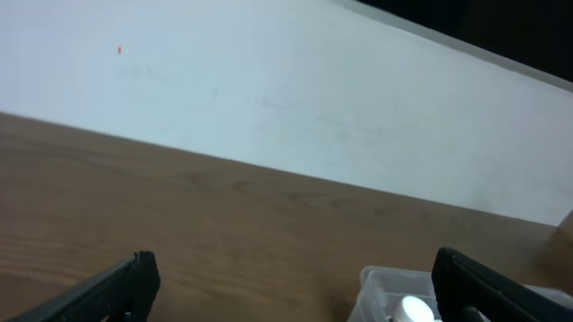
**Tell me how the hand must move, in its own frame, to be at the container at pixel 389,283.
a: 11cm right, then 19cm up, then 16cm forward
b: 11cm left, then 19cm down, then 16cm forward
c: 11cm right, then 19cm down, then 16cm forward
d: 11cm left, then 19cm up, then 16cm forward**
c

